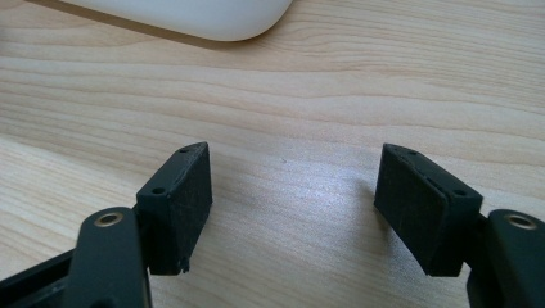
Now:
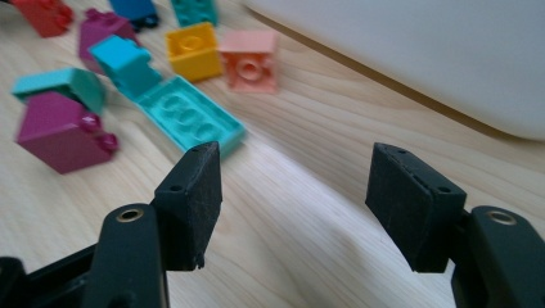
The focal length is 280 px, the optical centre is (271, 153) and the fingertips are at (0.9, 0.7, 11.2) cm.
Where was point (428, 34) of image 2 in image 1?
out of view
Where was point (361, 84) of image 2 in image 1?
[86, 28]
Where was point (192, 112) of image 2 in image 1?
out of view
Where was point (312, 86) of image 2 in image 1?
[27, 43]
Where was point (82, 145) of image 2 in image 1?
out of view
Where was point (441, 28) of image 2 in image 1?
out of view
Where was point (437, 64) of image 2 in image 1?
out of view
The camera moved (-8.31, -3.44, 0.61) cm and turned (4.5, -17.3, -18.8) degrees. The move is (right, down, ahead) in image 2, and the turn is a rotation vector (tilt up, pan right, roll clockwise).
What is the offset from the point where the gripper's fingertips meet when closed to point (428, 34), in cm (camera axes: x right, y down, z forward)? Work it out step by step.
In image 1: out of view, so can't triangulate
Estimated depth ≈ 12.7 cm
Right of the camera = (x - centre x) × depth / focal length = (428 - 271) × 12.7 / 280 = 7.1 cm
Down from the camera = (y - centre y) × depth / focal length = (34 - 153) × 12.7 / 280 = -5.4 cm
From the fingertips = (right, down, depth) - fingertips = (7.1, -5.4, 12.7) - (0.9, 0.7, 11.2) = (6.2, -6.1, 1.5) cm
Would the fingertips close on that exact spot? no
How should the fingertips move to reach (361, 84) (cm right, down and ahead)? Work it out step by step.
In image 1: (86, 28)
Lens distortion: small
Without the rotation = (86, 28) rotated by (-4.5, 17.3, 18.8) degrees = (230, 33)
Disparity in x = 230 - 361 = -131 px
Pixels from centre = 230 - 271 = -41 px
Depth = (focal length × move right - pixels from centre × move ahead) / disparity = (280 × (-8.31) - (-41) × 0.61) / (-131) = (-2326.8 - (-25.01)) / (-131) = -2301.79 / (-131) = 17.6 cm
Right of the camera = (x - centre x) × depth / focal length = (361 - 271) × 17.6 / 280 = 5.7 cm
Down from the camera = (y - centre y) × depth / focal length = (84 - 153) × 17.6 / 280 = -4.3 cm
From the fingertips = (right, down, depth) - fingertips = (5.7, -4.3, 17.6) - (0.9, 0.7, 11.2) = (4.8, -5.0, 6.4) cm
Would the fingertips close on that exact spot? no
